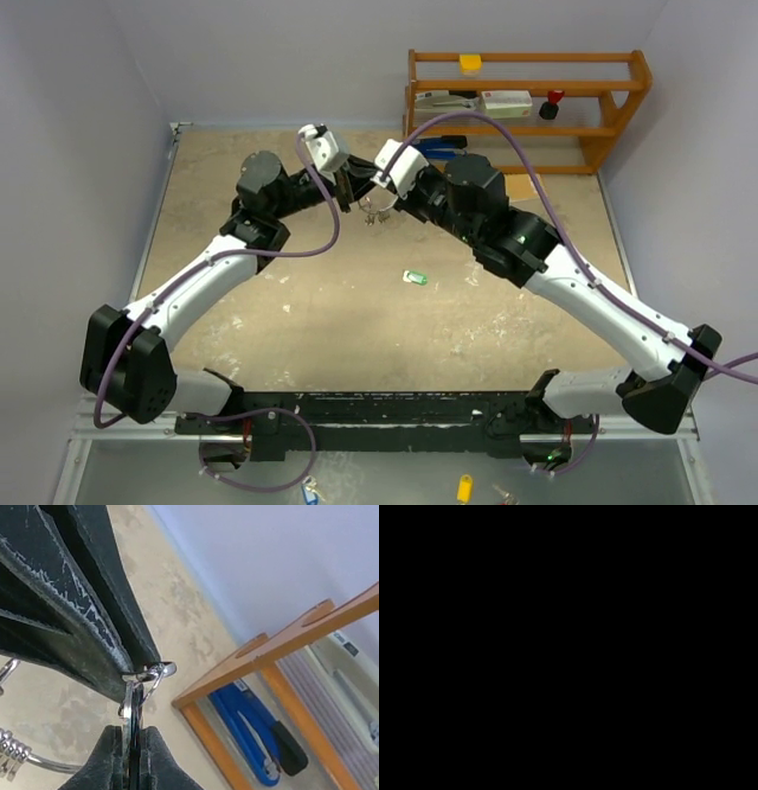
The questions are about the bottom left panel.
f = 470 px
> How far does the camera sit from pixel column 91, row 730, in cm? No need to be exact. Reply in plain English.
The photo places pixel column 91, row 730 at a depth of 51 cm.
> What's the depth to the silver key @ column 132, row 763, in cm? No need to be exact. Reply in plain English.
The camera is separated from the silver key @ column 132, row 763 by 11 cm.
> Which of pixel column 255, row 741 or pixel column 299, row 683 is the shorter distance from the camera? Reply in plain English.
Of pixel column 299, row 683 and pixel column 255, row 741, the one nearer the lens is pixel column 299, row 683.
